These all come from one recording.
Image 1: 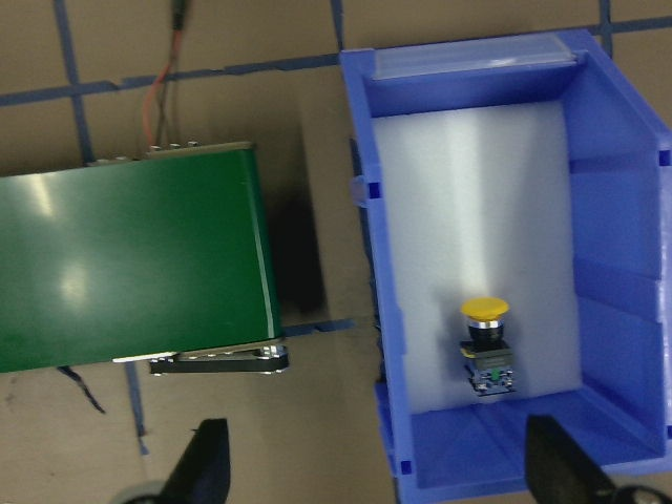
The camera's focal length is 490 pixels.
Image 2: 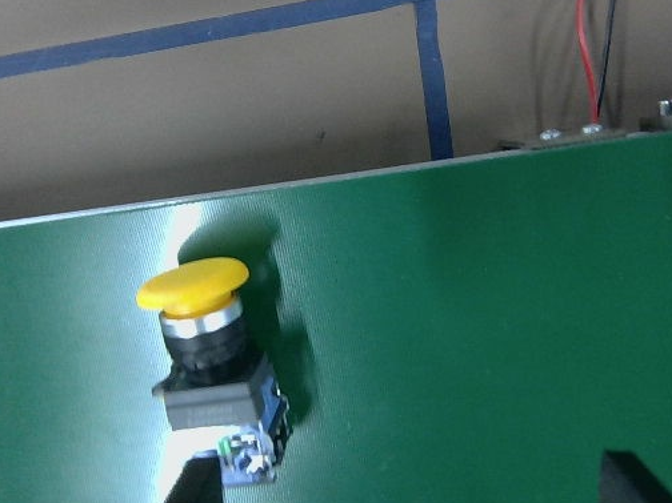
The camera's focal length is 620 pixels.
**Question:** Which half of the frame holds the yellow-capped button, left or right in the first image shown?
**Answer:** right

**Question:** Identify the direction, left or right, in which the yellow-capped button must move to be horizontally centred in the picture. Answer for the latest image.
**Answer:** right

